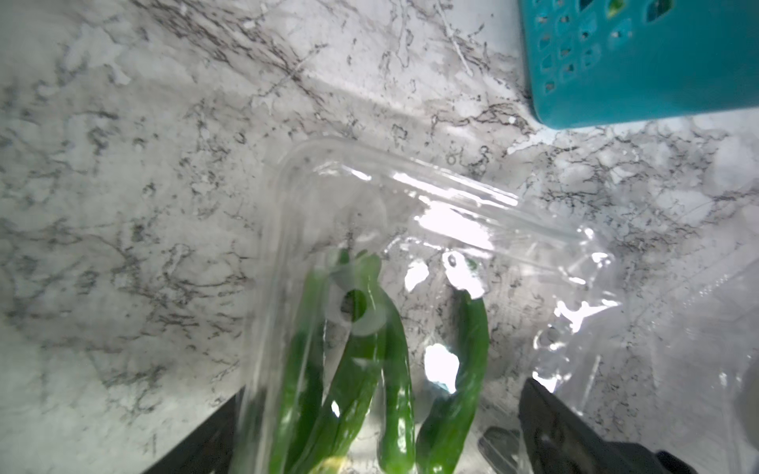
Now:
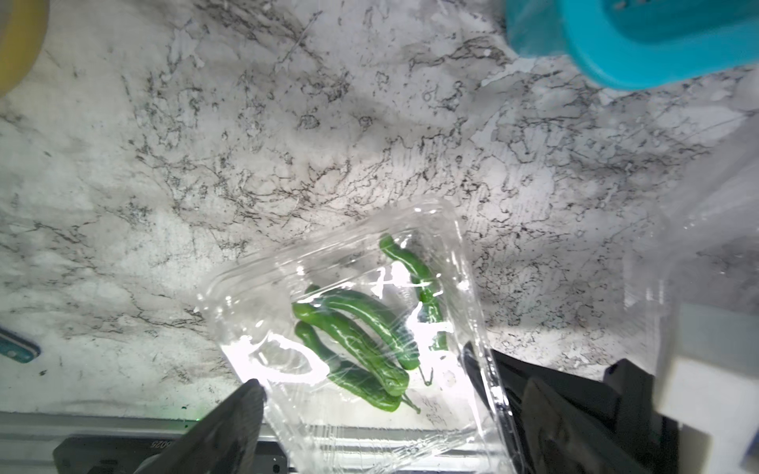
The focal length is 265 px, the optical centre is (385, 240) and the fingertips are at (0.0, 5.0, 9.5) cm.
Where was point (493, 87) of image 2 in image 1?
[519, 156]
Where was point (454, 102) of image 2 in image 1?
[481, 168]
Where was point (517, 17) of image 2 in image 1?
[541, 88]
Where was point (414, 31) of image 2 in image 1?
[437, 87]
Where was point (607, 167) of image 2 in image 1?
[624, 245]
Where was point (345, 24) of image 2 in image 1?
[356, 65]
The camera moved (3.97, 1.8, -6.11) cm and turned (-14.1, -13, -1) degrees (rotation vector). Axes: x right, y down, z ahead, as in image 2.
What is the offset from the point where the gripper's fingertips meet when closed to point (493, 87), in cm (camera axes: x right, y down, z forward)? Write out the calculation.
Same point in image 1: (519, 156)
Lens distortion: small
Corrected for the turn = (519, 156) rotated by (14.1, 13, 1) degrees = (635, 56)
Parallax in x = 635 - 493 = 142 px
Pixels from centre = 635 - 385 = 250 px
Depth = (focal length * move right - pixels from centre * move ahead) / parallax = (265 * 3.97 - 250 * (-6.11)) / 142 = (1052.05 - (-1527.5)) / 142 = 2579.55 / 142 = 18.2 cm
Right of the camera: about 7.4 cm
Down from the camera: about -9.9 cm
Offset = (right, down, depth) - fingertips = (7.4, -9.9, 18.2) - (0.0, 5.0, 9.5) = (7.4, -14.9, 8.7) cm
Between the fingers? no
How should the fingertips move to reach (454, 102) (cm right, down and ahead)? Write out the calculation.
Same point in image 1: (481, 168)
Lens distortion: small
Corrected for the turn = (481, 168) rotated by (14.1, 13, 1) degrees = (576, 78)
Parallax in x = 576 - 454 = 122 px
Pixels from centre = 576 - 385 = 191 px
Depth = (focal length * move right - pixels from centre * move ahead) / parallax = (265 * 3.97 - 191 * (-6.11)) / 122 = (1052.05 - (-1167.01)) / 122 = 2219.06 / 122 = 18.2 cm
Right of the camera: about 4.7 cm
Down from the camera: about -8.9 cm
Offset = (right, down, depth) - fingertips = (4.7, -8.9, 18.2) - (0.0, 5.0, 9.5) = (4.7, -13.9, 8.7) cm
Between the fingers? no
